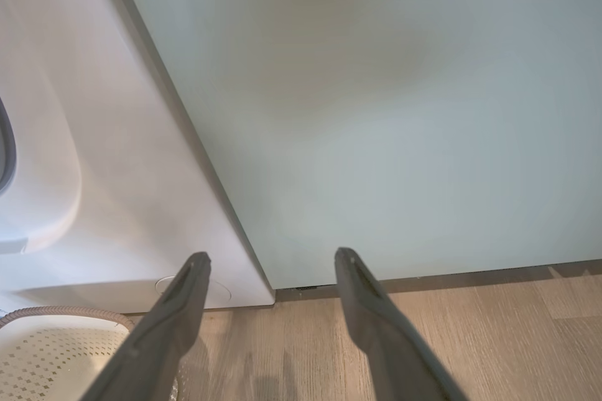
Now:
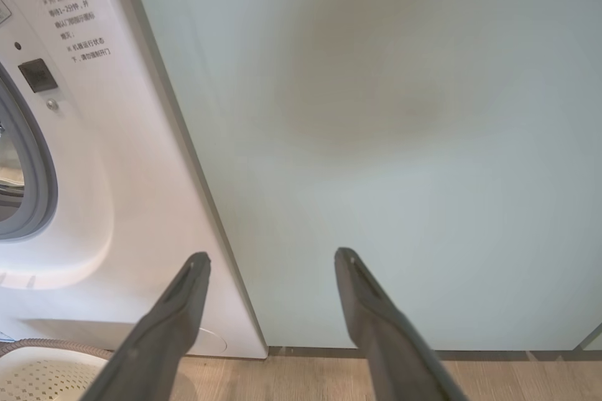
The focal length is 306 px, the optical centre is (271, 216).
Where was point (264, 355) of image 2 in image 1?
[271, 301]
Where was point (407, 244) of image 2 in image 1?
[419, 144]
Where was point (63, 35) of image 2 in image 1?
out of view
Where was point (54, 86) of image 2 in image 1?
out of view
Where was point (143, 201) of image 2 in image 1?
[100, 126]
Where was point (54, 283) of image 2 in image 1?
[34, 246]
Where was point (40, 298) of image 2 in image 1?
[26, 265]
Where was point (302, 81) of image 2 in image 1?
out of view
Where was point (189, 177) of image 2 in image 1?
[147, 82]
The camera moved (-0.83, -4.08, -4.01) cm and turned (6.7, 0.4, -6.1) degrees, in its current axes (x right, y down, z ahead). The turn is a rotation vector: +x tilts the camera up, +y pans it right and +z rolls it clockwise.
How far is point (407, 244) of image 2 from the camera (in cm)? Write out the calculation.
In image 1: (419, 144)
Lens distortion: small
Without the rotation = (419, 144) rotated by (-6.7, -0.4, 6.1) degrees = (419, 197)
Shift in y = 197 - 244 = -47 px
Pixels from centre = 197 - 216 = -19 px
Depth = (focal length · move down - pixels from centre · move ahead) / shift = (306 · (-4.08) - (-19) · (-4.01)) / (-47) = (-1248.48 - 76.19) / (-47) = -1324.67 / (-47) = 28.2 cm
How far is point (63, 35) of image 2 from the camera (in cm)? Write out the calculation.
In image 1: out of view, so can't triangulate
Depth ≈ 18.5 cm
